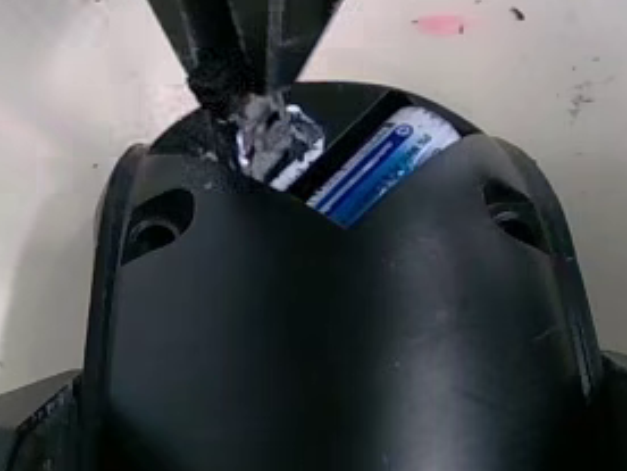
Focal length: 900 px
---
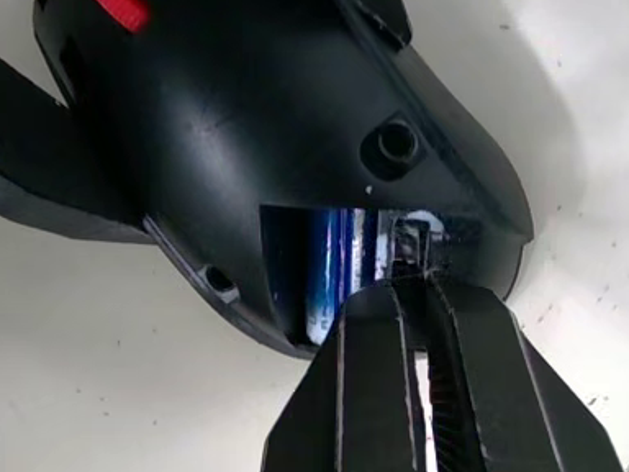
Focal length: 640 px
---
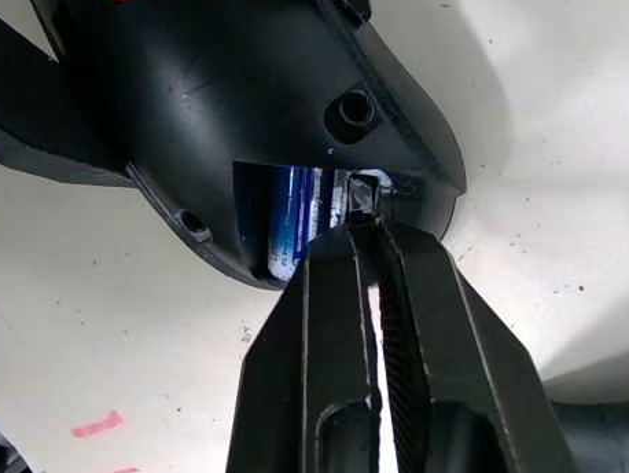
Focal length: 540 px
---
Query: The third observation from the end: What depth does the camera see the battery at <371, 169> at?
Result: 100 millimeters
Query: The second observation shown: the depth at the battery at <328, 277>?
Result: 120 millimeters
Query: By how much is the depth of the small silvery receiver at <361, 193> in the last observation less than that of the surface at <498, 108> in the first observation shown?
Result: 37 millimeters
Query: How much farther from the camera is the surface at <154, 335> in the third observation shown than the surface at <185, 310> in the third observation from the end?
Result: 71 millimeters
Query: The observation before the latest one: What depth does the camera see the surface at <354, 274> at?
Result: 118 millimeters
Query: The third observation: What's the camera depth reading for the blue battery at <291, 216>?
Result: 116 millimeters
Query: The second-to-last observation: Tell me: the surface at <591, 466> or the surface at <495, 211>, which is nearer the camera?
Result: the surface at <591, 466>
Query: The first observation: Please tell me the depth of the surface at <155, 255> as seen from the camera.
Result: 96 millimeters
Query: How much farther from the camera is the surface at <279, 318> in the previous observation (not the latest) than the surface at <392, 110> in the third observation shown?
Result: 23 millimeters
